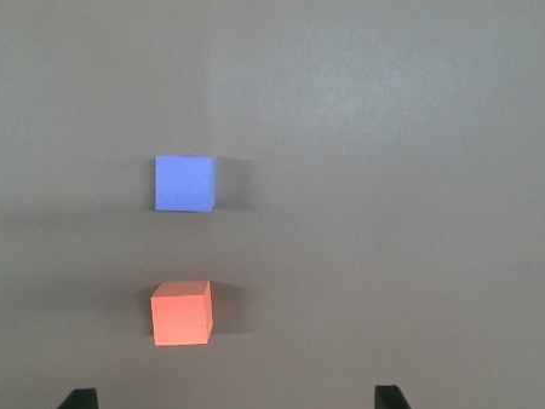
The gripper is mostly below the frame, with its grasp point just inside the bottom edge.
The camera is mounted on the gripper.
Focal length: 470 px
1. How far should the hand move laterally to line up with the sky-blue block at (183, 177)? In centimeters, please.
7.8 centimetres to the left.
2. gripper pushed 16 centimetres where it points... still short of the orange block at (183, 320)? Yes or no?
Yes.
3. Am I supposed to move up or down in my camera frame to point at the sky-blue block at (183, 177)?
Up.
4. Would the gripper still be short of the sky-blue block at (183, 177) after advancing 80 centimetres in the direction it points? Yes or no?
No.
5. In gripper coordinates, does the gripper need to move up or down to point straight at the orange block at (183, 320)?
Down.
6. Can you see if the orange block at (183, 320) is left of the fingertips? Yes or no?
Yes.
